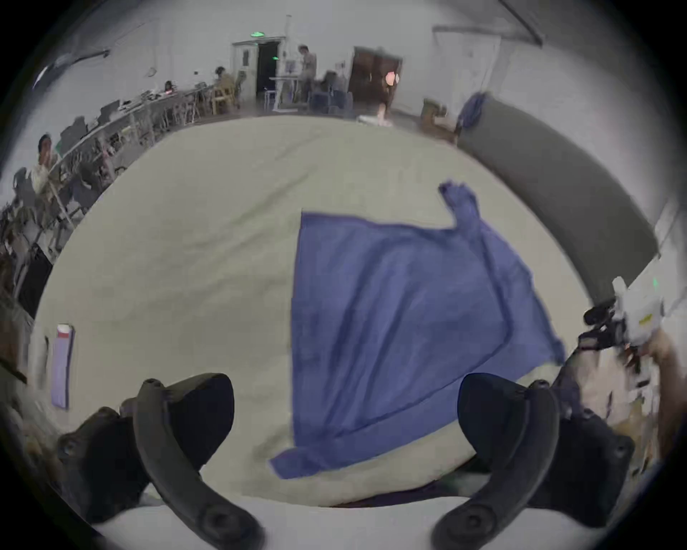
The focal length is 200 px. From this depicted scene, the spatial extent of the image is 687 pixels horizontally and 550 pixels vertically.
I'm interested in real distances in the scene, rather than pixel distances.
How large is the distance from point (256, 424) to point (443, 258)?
397 mm

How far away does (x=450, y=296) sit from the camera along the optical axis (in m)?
0.313

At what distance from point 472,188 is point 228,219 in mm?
842

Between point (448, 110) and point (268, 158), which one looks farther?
point (448, 110)

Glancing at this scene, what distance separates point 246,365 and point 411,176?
0.653 metres

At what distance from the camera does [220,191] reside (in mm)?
385

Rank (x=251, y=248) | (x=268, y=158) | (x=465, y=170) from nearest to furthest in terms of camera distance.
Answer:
(x=251, y=248), (x=268, y=158), (x=465, y=170)

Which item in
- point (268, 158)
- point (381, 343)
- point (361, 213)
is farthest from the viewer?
point (268, 158)

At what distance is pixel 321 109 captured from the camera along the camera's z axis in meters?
3.498

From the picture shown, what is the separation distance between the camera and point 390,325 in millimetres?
264

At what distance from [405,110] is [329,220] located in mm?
8002

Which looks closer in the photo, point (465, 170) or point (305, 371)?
point (305, 371)

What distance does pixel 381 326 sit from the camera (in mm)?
261

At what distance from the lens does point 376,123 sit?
4.335 feet

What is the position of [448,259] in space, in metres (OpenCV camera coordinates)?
(0.204, -0.031, 0.364)

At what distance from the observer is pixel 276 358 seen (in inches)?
8.50

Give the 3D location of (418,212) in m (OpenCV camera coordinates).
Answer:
(0.179, -0.150, 0.451)

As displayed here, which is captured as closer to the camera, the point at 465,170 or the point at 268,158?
the point at 268,158

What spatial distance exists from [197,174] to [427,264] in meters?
0.625

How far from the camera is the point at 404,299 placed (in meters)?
0.293

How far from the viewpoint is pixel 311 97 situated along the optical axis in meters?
3.060

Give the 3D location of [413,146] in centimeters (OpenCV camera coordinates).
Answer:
(34.7, -64.8, 85.1)

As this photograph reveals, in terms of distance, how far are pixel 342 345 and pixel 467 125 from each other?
164.6 cm
